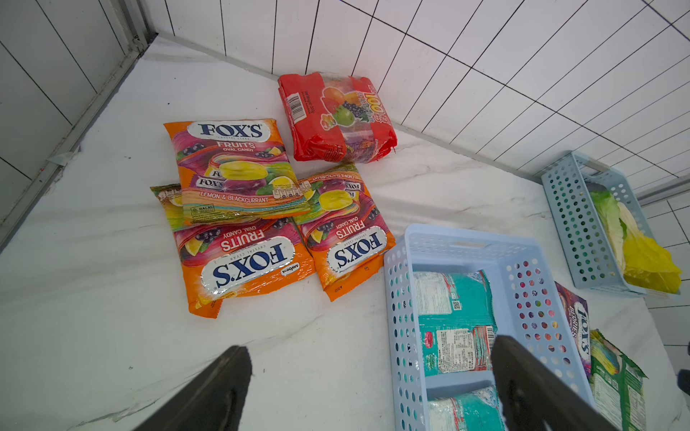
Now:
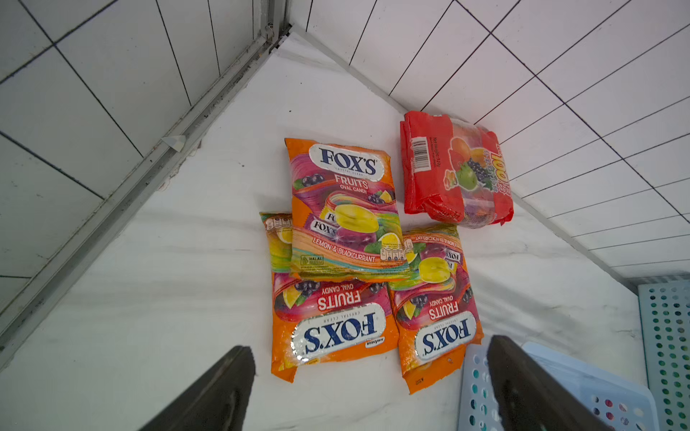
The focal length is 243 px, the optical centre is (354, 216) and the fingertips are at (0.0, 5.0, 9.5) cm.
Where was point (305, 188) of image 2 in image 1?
[187, 156]
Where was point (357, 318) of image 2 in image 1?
[264, 250]
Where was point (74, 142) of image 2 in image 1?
out of view
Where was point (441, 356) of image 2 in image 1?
[358, 267]
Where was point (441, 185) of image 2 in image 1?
[318, 127]
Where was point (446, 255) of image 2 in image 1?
[346, 187]
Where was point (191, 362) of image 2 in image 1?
[111, 326]
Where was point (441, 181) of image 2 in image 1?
[318, 124]
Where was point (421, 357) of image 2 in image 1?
[336, 270]
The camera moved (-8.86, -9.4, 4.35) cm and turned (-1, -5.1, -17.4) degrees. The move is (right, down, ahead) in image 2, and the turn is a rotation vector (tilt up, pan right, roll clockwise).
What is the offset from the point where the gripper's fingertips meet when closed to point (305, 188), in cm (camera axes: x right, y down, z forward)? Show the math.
In image 1: (187, 156)
Lens distortion: small
Without the rotation = (187, 156) rotated by (1, 5.1, 17.4) degrees = (240, 113)
Disparity in y = 113 - 188 = -75 px
Pixels from centre = 113 - 216 = -103 px
Depth = (focal length * move down - pixels from centre * move ahead) / disparity = (243 * (-9.4) - (-103) * 4.35) / (-75) = (-2284.2 - (-448.05)) / (-75) = -1836.15 / (-75) = 24.5 cm
Right of the camera: about -4.9 cm
Down from the camera: about -2.6 cm
Offset = (right, down, depth) - fingertips = (-4.9, -2.6, 24.5) - (0.0, 5.0, 9.5) = (-4.9, -7.6, 15.0) cm
Between the fingers? no
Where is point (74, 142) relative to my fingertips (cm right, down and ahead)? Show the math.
In image 1: out of view, so can't triangulate
Depth: about 19.2 cm
Right of the camera: about -22.3 cm
Down from the camera: about -5.5 cm
Offset = (right, down, depth) - fingertips = (-22.3, -5.5, 19.2) - (0.0, 5.0, 9.5) = (-22.3, -10.5, 9.7) cm
Between the fingers? no
